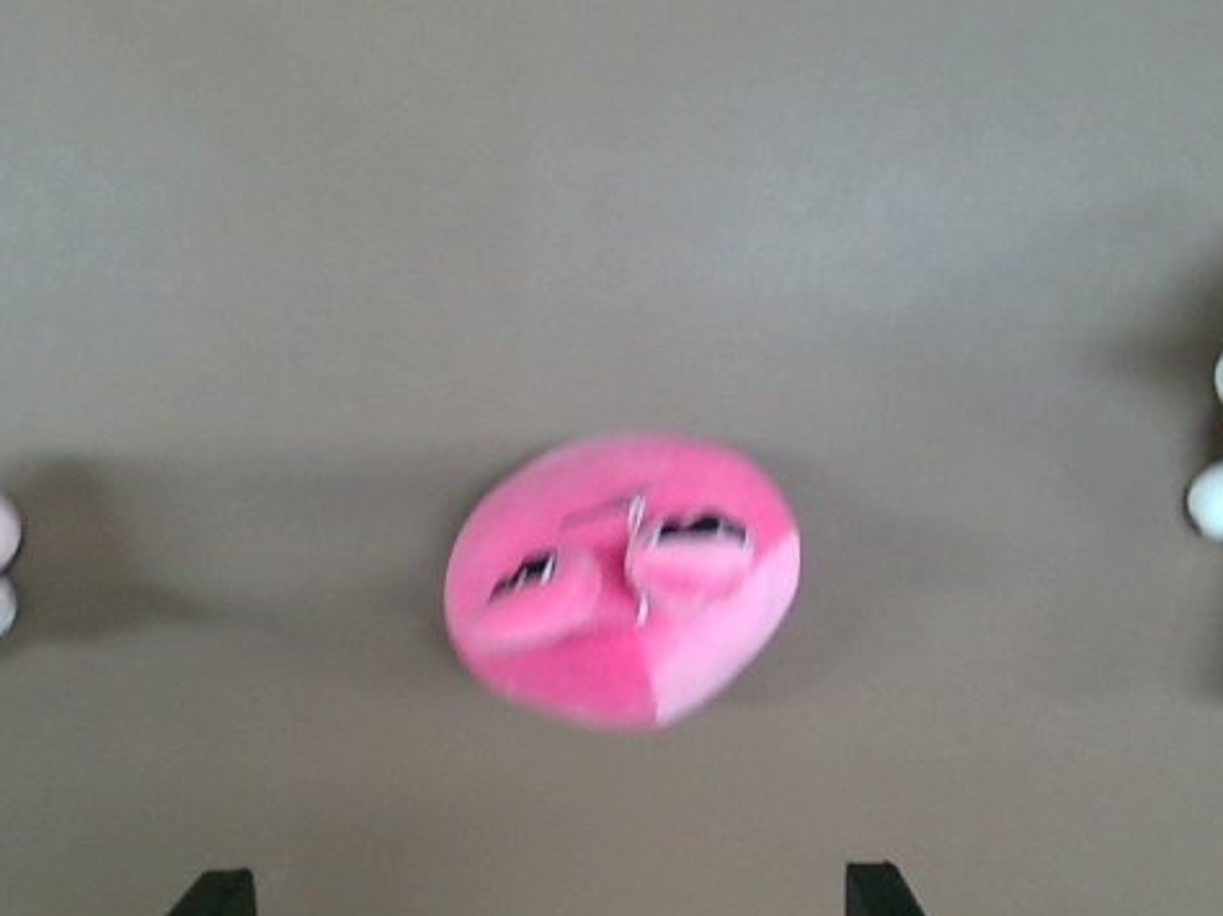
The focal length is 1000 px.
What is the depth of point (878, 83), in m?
0.55
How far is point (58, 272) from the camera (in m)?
0.59
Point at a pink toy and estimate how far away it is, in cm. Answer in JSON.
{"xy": [623, 574], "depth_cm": 44.3}
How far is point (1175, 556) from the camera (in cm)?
58.6
